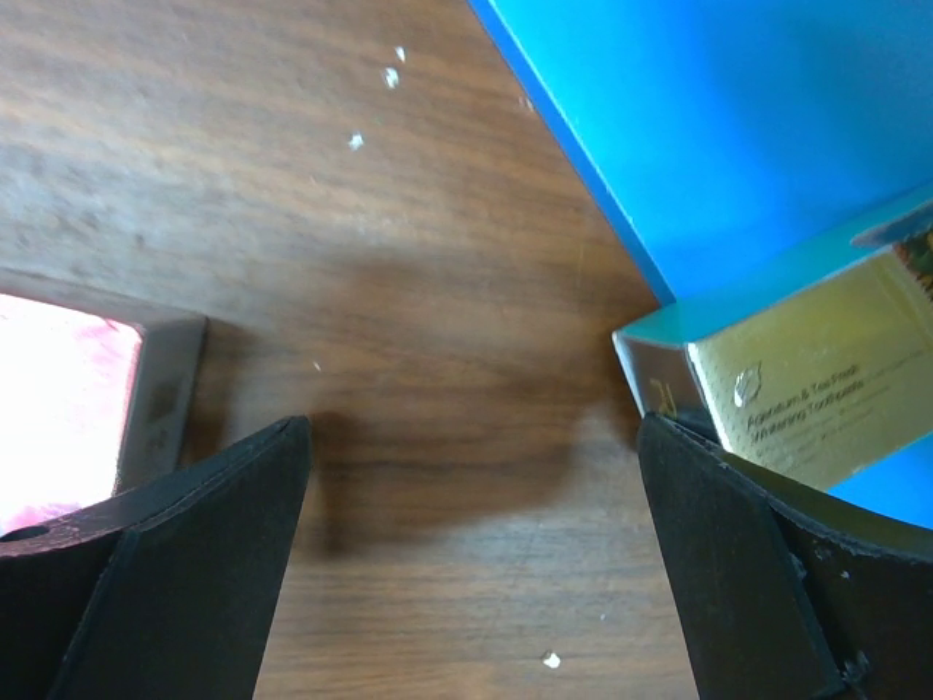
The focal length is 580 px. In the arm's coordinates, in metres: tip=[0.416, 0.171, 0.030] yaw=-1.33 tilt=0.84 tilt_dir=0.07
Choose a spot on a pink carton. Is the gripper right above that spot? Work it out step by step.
Pink carton: at (59, 394)
Spot straight below the gripper: (462, 418)
Error right in the image: about -0.084 m
Error up in the image: about 0.013 m
Image right, in the arm's axes = (cos(yaw), sin(yaw)) = (cos(-1.33), sin(-1.33)) = (0.238, -0.971)
Image up, in the arm's axes = (-sin(yaw), cos(yaw)) = (0.971, 0.238)
Move = error right * image right + error up * image up = -0.084 * (0.238, -0.971) + 0.013 * (0.971, 0.238) = (-0.007, 0.085) m
New position = tip + move = (0.416, 0.171) + (-0.007, 0.085) = (0.409, 0.256) m
Distance to move = sqrt((-0.007)^2 + 0.085^2) = 0.085 m
Lined up (within 0.02 m)? 0.085 >= 0.02, so no
